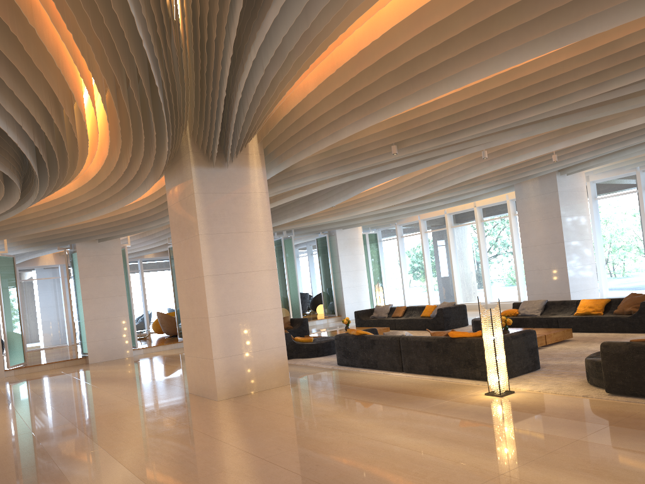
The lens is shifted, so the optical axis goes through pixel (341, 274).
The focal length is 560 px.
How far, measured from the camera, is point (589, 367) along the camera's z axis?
256 inches

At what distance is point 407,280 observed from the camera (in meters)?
22.4

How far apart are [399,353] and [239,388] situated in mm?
2548

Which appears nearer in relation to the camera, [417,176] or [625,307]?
[625,307]

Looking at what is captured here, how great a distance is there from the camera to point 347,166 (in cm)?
993

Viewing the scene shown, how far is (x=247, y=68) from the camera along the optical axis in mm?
4970

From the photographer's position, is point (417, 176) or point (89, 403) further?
point (417, 176)

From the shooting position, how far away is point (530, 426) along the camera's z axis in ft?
17.3

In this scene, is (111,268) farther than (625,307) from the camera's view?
Yes

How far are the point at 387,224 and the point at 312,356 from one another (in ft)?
38.0

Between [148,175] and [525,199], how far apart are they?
9.42m

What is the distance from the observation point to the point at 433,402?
6696 mm

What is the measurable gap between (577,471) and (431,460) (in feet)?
3.76

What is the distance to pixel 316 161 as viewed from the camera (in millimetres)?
10028

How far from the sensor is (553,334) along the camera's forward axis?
979 centimetres

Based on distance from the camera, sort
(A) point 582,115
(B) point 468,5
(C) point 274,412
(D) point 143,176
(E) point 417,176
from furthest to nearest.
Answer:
(E) point 417,176, (D) point 143,176, (A) point 582,115, (C) point 274,412, (B) point 468,5

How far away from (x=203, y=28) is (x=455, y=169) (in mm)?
8292

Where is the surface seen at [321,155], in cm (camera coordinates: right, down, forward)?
(-36, -210, 991)

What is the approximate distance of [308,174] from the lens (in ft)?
34.3

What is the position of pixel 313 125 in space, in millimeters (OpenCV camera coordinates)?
(-387, -2063, 7760)

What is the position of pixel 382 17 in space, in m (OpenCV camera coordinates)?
(0.40, -2.49, 5.42)

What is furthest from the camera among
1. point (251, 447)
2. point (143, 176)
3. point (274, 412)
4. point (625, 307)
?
point (625, 307)

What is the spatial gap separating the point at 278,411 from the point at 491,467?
347 cm
